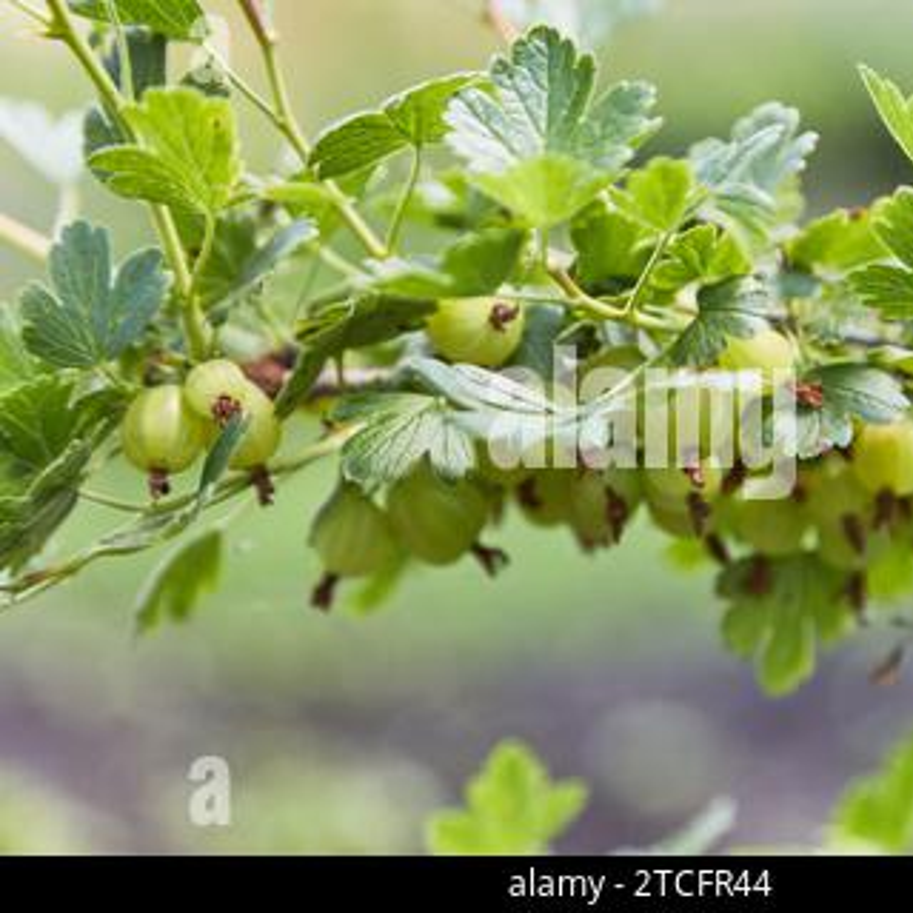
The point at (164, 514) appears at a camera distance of 47.2 cm.
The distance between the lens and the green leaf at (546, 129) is 45.3 cm.
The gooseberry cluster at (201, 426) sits 47.5 cm from the camera.
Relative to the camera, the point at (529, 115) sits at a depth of 45.3 cm.
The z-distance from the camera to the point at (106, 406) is 48.1 cm.
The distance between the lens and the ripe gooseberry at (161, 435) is 46.9 cm.
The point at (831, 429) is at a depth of 46.5 cm.
